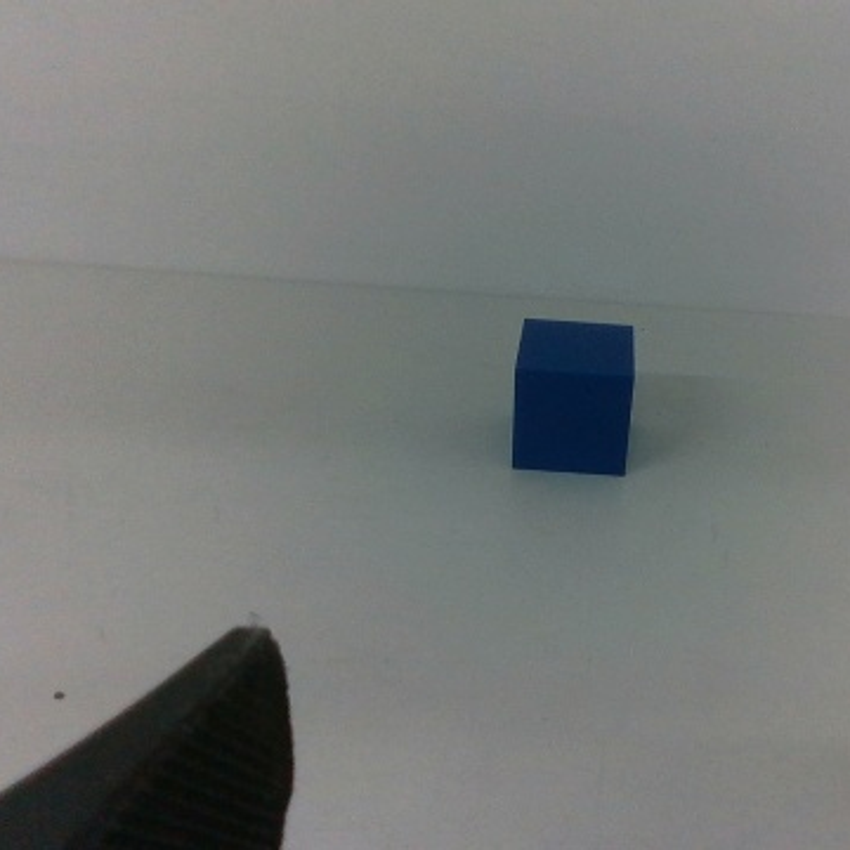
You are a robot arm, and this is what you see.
Tell me how far the end effector's fingertips are from the blue cube. Use centimeters. Leave out the unit.
Answer:
34.0
